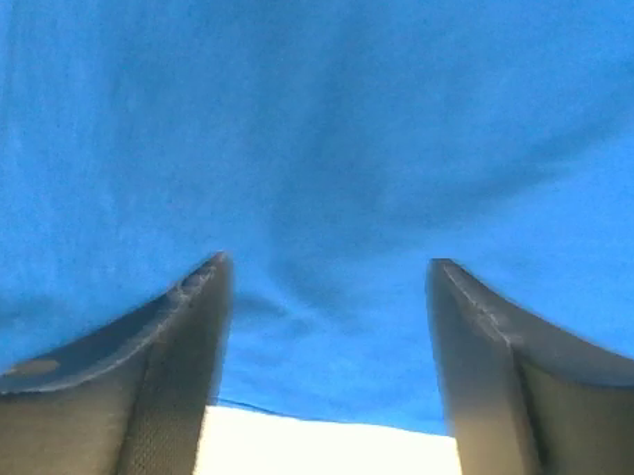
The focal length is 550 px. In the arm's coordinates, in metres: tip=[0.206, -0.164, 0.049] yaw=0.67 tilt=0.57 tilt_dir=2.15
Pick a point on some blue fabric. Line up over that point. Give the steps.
Blue fabric: pixel (339, 78)
Going straight down, the gripper lands at: (327, 224)
Offset right in the picture ~ 0.004 m
Offset up in the picture ~ 0.050 m
Picture right, in the arm's axes = (cos(yaw), sin(yaw)) = (cos(0.67), sin(0.67)) = (0.784, 0.621)
Picture up, in the arm's axes = (-sin(yaw), cos(yaw)) = (-0.621, 0.784)
Move = offset right * picture right + offset up * picture up = 0.004 * (0.784, 0.621) + 0.050 * (-0.621, 0.784) = (-0.028, 0.042) m
New position = tip + move = (0.206, -0.164) + (-0.028, 0.042) = (0.178, -0.122) m
Distance to move = sqrt((-0.028)**2 + 0.042**2) = 0.050 m
Lined up before moving (within 0.02 m)? 0.050 >= 0.02, so no
